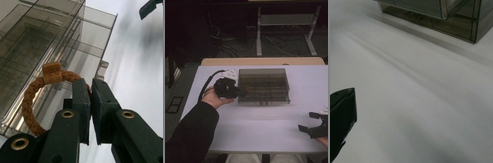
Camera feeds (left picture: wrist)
Operator: How much is the width of the square bead at (51, 73)? Report lengths in cm. Answer in JSON.
Robot: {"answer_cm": 1.2}
